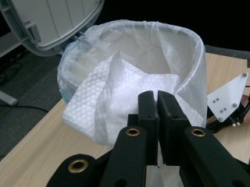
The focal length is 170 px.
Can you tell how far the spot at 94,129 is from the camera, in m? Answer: approx. 0.134 m
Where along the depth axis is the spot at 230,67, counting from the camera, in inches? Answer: approx. 20.3 in
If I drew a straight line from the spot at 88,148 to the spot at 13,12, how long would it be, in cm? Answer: approx. 33.6 cm
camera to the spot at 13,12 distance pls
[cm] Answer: approx. 19.2 cm
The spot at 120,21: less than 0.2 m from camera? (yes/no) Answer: no
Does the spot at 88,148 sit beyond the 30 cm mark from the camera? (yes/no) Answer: yes
